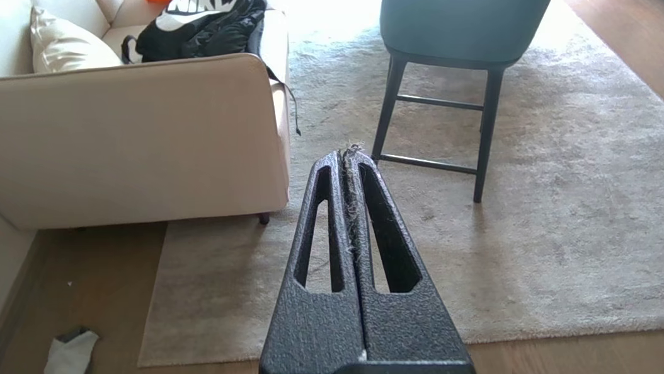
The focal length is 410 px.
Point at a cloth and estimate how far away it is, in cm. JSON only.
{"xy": [70, 356], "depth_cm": 109.5}
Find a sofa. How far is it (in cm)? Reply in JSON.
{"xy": [95, 135], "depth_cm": 97.4}
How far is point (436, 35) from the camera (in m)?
0.99
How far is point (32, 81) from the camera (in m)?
0.86
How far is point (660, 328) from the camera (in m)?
1.09
